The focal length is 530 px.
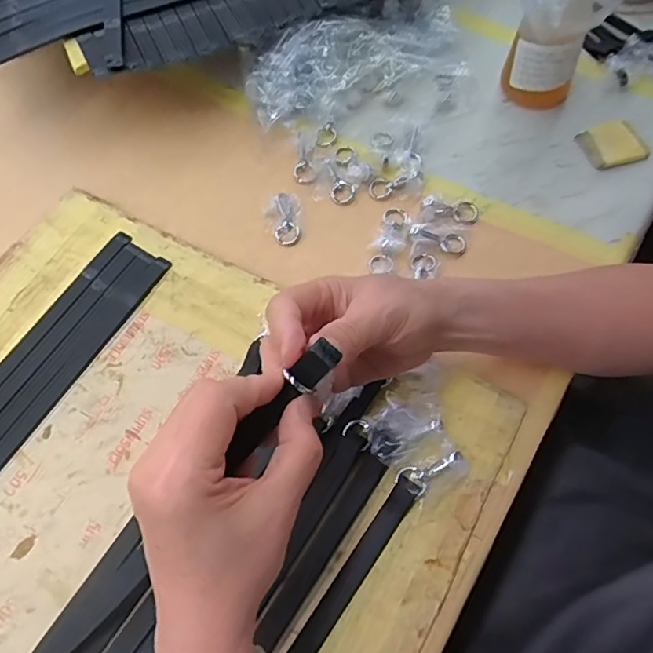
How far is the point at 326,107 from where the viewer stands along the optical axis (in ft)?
1.706

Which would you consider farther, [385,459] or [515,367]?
[515,367]

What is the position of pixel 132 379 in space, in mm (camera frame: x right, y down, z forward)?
(-155, 42, 423)

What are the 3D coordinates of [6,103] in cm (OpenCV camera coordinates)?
(-33.6, -23.5, 55.8)

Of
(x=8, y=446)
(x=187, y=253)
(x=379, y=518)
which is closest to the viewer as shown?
(x=379, y=518)

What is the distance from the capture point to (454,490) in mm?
366

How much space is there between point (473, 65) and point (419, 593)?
468 mm

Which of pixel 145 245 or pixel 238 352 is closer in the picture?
pixel 238 352

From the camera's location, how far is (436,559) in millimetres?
351

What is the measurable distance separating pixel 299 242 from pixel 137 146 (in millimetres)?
215

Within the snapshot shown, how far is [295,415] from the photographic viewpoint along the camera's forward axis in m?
0.262

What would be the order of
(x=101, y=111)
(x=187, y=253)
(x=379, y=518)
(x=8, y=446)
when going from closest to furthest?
(x=379, y=518) → (x=8, y=446) → (x=187, y=253) → (x=101, y=111)

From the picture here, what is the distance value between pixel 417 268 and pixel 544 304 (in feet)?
0.389

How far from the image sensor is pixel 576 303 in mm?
357

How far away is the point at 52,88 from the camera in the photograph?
0.557 metres

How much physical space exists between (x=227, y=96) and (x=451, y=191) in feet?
0.837

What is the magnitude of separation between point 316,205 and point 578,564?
0.413 meters

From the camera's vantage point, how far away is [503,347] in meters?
0.370

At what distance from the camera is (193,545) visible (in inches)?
8.95

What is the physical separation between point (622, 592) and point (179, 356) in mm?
365

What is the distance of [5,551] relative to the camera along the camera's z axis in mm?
374

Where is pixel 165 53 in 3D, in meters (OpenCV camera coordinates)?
(-0.149, -0.251, 0.489)

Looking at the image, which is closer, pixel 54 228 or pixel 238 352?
pixel 238 352
